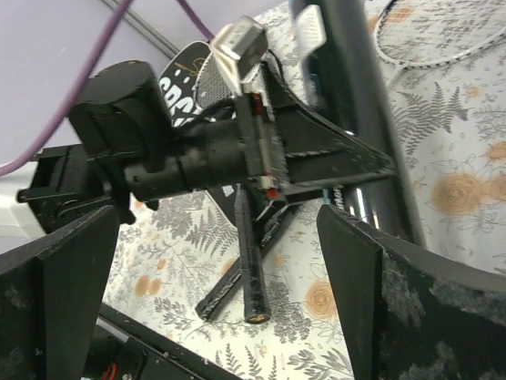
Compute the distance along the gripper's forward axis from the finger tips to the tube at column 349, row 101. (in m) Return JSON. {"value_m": 0.125}
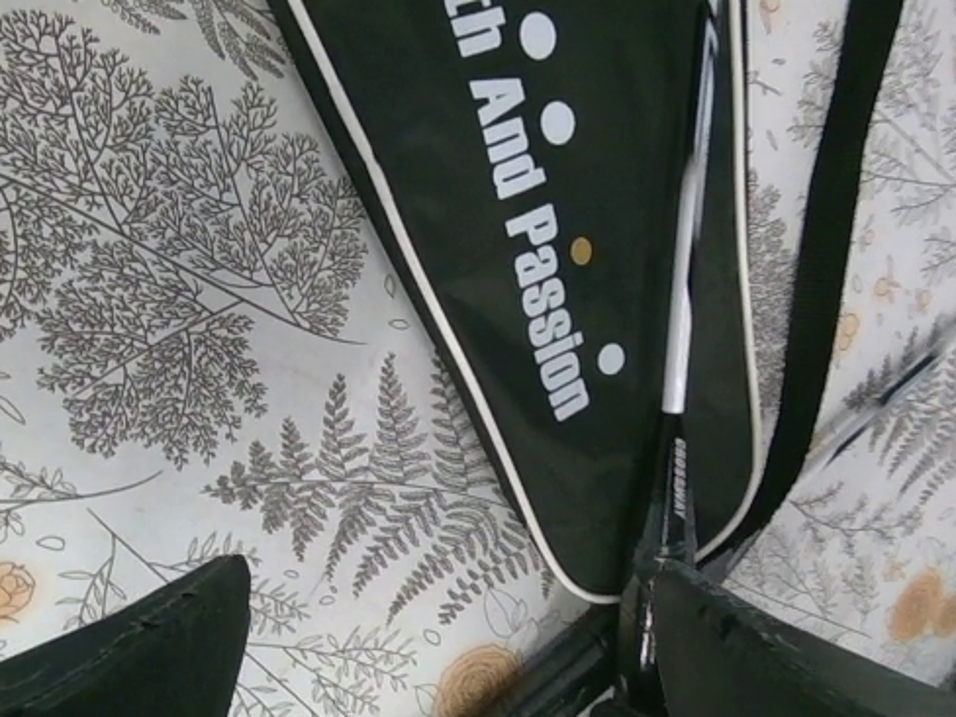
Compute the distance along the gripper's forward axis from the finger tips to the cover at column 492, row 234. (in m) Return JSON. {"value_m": 0.119}
